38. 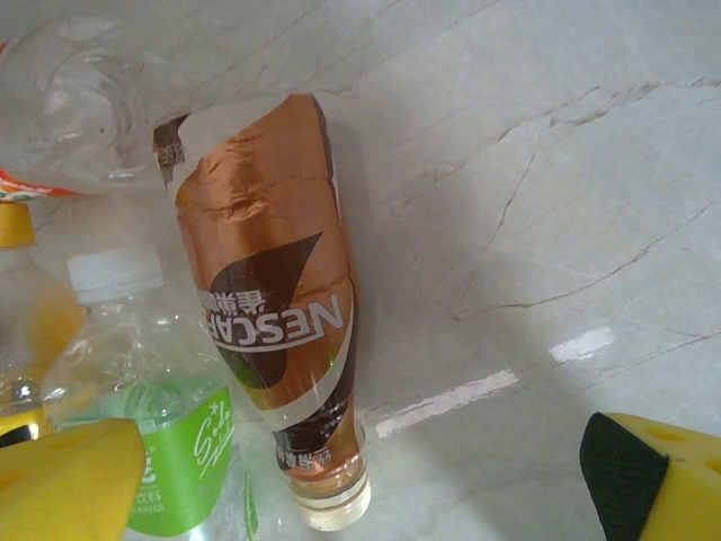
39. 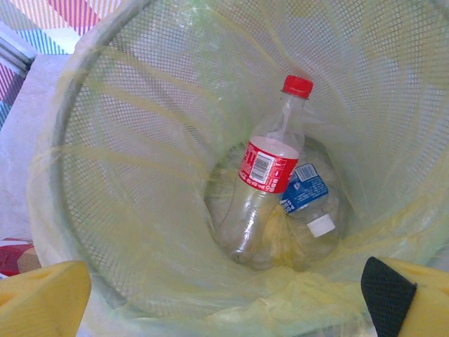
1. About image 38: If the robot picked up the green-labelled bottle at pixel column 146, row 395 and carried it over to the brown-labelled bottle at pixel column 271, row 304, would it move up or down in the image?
up
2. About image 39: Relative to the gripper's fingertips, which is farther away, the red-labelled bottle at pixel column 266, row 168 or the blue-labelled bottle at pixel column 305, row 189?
blue-labelled bottle
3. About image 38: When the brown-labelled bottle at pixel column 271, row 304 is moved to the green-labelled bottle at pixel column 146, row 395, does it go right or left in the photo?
left
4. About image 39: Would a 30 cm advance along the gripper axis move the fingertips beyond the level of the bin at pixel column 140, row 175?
Yes.
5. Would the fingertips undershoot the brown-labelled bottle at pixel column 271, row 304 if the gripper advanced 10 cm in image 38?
No.
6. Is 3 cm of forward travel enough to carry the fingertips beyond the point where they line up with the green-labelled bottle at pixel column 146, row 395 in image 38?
No.
